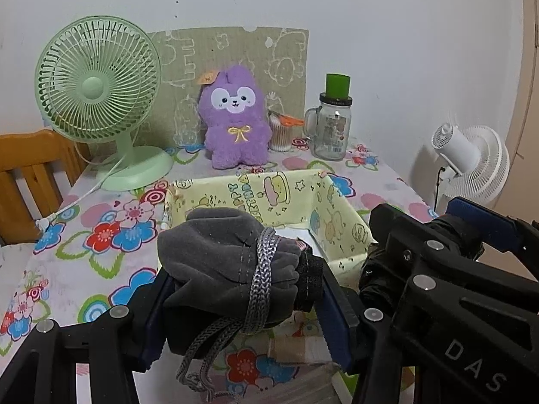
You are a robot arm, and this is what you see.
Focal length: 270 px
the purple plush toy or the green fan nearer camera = the green fan
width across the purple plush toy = 5 inches
